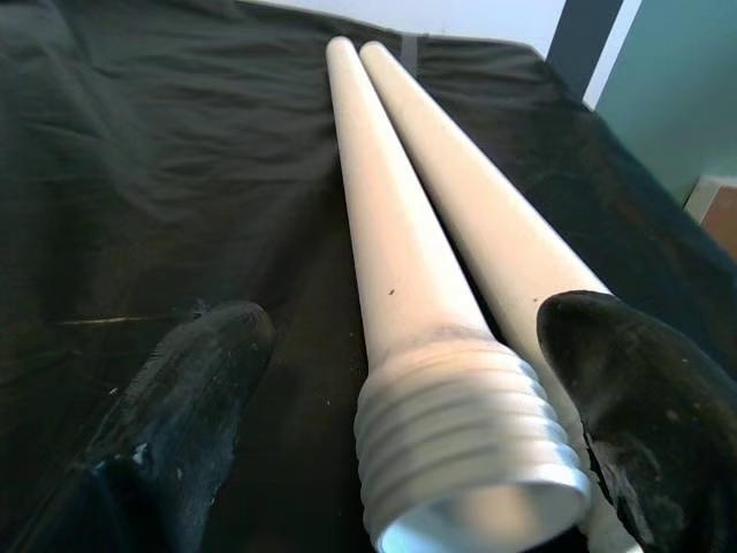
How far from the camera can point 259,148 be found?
239 mm

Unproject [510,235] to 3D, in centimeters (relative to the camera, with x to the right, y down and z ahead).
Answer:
(4.9, -1.3, 15.9)

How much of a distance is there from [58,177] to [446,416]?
0.605ft

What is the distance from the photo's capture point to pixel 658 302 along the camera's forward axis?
0.18 metres

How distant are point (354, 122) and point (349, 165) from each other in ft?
0.14

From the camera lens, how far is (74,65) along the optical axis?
26.5 centimetres

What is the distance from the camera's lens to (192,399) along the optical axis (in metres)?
0.07

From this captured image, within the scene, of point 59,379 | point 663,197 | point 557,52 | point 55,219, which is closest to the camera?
point 59,379

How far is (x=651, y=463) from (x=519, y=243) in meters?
0.10

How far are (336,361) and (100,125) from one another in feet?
0.58

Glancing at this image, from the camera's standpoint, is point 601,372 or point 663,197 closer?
point 601,372

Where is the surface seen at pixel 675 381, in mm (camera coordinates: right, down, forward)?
(44, 16, 65)

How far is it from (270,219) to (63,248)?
7.4cm

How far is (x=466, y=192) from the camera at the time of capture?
0.18m

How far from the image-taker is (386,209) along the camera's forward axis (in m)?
0.17

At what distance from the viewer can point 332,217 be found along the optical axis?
20.6cm

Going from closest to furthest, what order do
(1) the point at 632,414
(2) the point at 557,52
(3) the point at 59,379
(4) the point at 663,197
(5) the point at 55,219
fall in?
1. (1) the point at 632,414
2. (3) the point at 59,379
3. (5) the point at 55,219
4. (4) the point at 663,197
5. (2) the point at 557,52

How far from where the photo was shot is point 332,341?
150 mm

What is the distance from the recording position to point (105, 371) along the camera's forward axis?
4.90 inches

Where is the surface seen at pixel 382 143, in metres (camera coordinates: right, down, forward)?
(0.006, -0.058, 0.204)

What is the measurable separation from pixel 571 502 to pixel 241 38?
391mm

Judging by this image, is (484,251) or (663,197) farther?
(663,197)

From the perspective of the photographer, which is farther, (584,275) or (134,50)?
(134,50)
